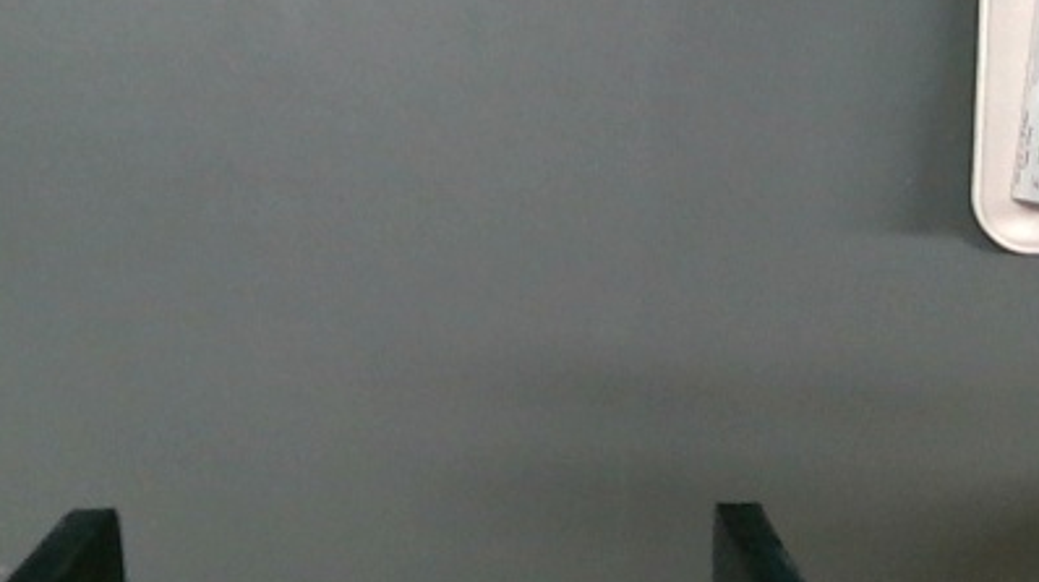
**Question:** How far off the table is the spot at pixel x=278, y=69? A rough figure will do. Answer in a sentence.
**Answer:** Its height is 0 cm.

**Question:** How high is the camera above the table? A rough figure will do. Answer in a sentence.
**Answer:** It's 60 cm up.

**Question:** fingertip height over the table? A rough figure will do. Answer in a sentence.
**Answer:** The tips are 44 cm up.

